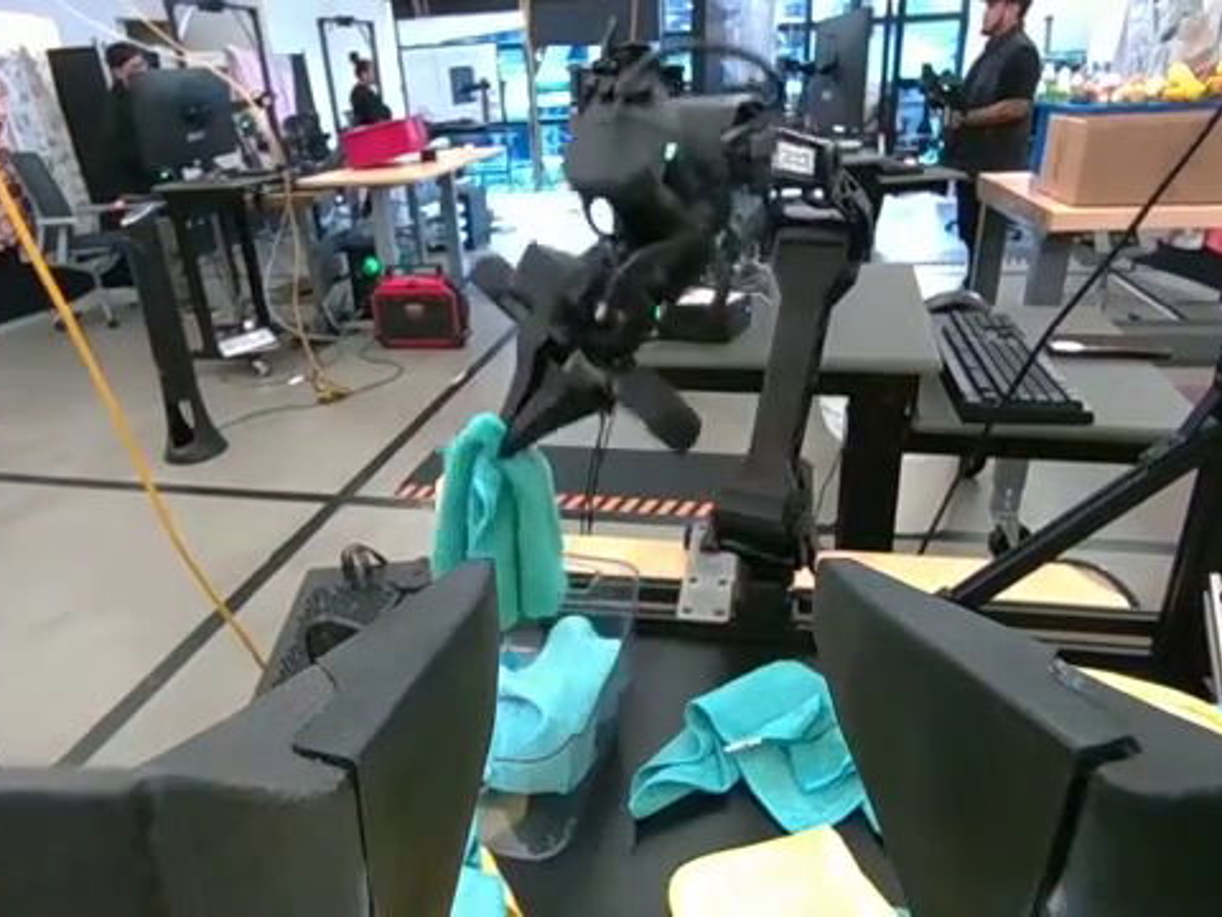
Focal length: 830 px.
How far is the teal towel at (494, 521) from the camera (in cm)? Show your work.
Real size ~ 8.4 cm
Edge pixels: (436, 526), (561, 517)
Size in pixels = sqrt((561 - 436)**2 + (526 - 517)**2) = 125 px
Distance = focal length * real size / size in pixels = 830 * 8.4 / 125 = 55.8 cm
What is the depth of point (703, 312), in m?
1.231
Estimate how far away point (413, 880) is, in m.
0.072
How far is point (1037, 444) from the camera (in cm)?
106.9
